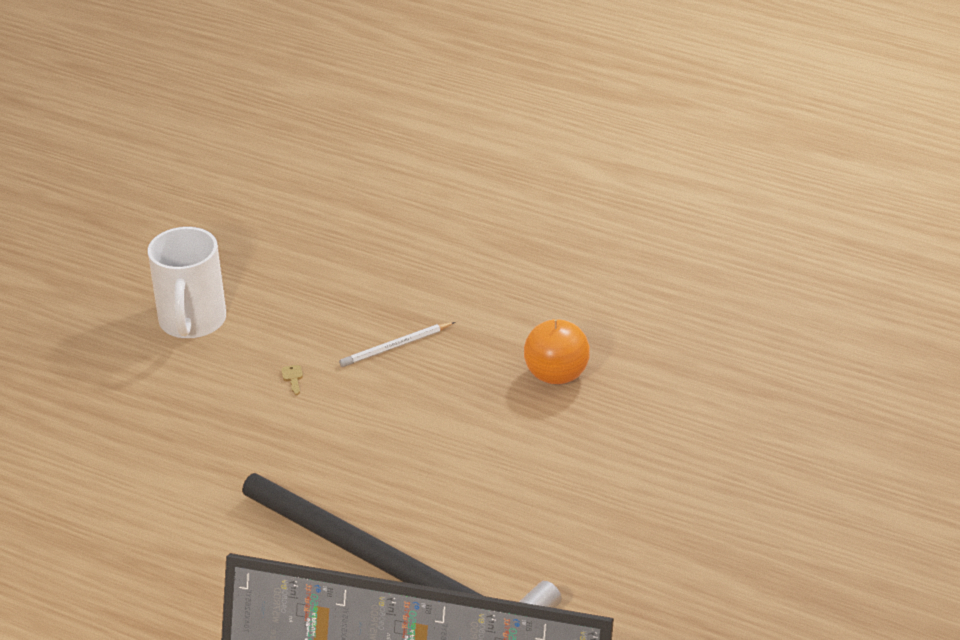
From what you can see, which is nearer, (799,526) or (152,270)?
(799,526)

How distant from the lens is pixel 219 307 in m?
2.811

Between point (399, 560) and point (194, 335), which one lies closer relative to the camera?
point (399, 560)

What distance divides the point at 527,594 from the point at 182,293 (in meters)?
0.532

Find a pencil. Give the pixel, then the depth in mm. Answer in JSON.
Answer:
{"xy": [393, 344], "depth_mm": 2776}

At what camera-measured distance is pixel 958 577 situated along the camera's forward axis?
97.71 inches

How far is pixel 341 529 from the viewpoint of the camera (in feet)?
8.314

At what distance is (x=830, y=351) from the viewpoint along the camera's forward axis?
9.009ft

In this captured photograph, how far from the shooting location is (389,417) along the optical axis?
106.14 inches

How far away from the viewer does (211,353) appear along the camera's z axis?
2.789 m

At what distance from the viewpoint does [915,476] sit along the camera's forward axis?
259.2 cm

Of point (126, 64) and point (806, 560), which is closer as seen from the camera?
point (806, 560)

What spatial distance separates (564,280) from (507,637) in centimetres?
72.0

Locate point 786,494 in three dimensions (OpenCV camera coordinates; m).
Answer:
(0.296, 0.168, 2.581)

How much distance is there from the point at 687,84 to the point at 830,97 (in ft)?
0.551

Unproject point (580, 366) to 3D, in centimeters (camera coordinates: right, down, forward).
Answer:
(10.1, 4.7, 269.8)

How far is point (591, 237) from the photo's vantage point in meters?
2.916

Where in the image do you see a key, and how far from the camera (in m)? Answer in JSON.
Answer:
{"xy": [293, 376], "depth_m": 2.748}

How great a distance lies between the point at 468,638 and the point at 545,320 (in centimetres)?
64.9
